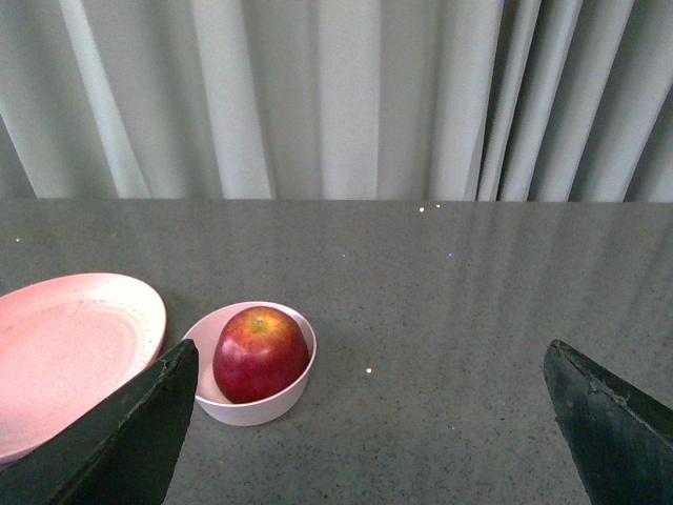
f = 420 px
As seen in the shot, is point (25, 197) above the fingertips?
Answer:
yes
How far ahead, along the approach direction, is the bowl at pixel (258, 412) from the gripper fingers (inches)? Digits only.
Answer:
6.0
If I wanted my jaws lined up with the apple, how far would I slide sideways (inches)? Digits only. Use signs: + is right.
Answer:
-2.8
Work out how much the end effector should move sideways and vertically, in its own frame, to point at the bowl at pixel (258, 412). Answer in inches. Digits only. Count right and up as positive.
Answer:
[-2.8, -8.2]
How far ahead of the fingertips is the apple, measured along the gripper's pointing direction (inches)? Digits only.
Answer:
6.9
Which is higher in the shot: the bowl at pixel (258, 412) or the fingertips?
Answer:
the fingertips
